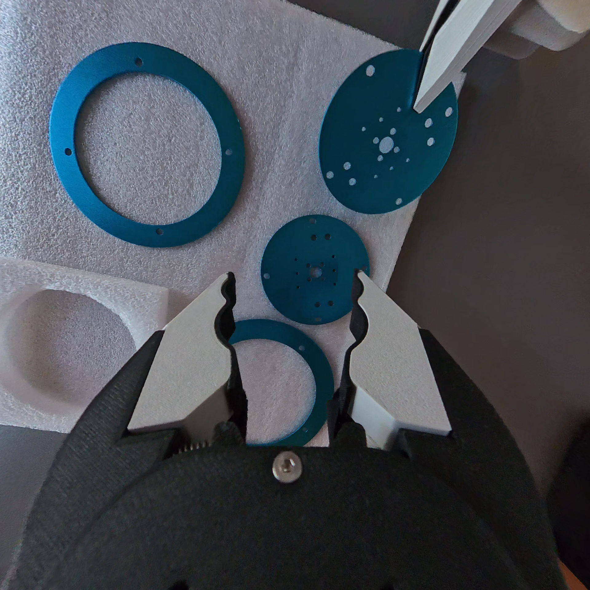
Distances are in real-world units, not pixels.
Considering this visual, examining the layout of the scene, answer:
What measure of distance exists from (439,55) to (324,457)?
0.17 m

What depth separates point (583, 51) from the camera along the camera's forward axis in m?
0.17

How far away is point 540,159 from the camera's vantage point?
18.1 cm

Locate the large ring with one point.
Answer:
(147,143)

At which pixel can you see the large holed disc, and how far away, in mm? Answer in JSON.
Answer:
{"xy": [387, 150], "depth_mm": 143}

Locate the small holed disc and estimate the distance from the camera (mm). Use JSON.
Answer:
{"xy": [314, 287], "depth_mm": 183}

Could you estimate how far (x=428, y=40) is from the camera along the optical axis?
0.12 meters

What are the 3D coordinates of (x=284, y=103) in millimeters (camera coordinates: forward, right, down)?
(161, -7, -125)

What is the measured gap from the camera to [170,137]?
6.31 inches

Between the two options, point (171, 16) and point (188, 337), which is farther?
point (171, 16)

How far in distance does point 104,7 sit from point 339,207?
0.598ft

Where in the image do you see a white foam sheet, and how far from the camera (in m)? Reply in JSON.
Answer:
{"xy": [287, 64], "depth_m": 0.157}

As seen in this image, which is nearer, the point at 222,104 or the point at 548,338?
the point at 222,104

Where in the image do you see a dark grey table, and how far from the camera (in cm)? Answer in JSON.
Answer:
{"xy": [510, 255], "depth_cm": 19.3}

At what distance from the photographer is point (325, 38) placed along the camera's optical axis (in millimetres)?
156

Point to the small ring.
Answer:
(287, 383)

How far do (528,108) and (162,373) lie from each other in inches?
10.82

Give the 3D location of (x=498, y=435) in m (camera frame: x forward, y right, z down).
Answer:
(0.059, 0.048, 0.033)

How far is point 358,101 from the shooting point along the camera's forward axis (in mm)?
131

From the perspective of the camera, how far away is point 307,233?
0.576ft

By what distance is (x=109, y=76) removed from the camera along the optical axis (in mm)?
151

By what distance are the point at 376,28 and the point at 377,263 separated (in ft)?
0.49
